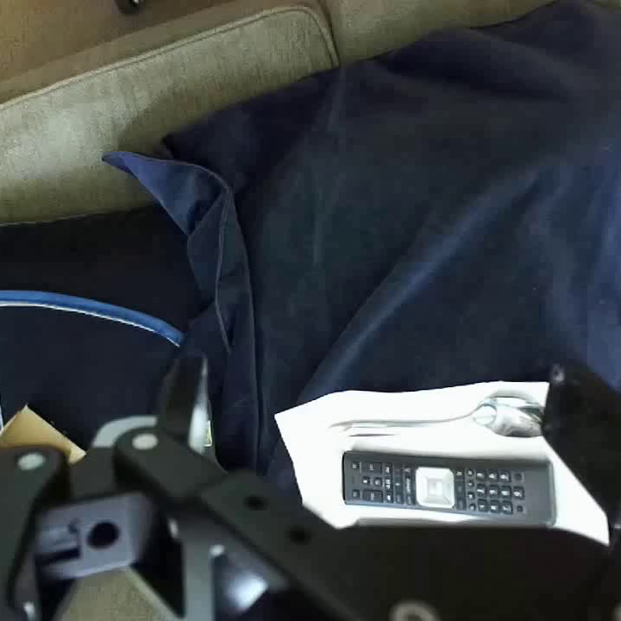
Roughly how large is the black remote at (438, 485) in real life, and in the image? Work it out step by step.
True size ≈ 19.0 cm
Edge pixels: (342, 480), (554, 493)
Apparent size = √((554 - 342)² + (493 - 480)²) = 212 px
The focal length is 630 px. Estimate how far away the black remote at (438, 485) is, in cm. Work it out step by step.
Depth = focal length × true size / apparent size = 630 × 19.0 / 212 = 56.5 cm
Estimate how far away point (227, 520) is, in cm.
8.7
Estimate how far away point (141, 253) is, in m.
0.715
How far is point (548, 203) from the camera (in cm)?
52.3
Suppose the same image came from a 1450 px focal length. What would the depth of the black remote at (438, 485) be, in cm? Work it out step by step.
Depth = focal length × true size / apparent size = 1450 × 19.0 / 212 = 130.0 cm
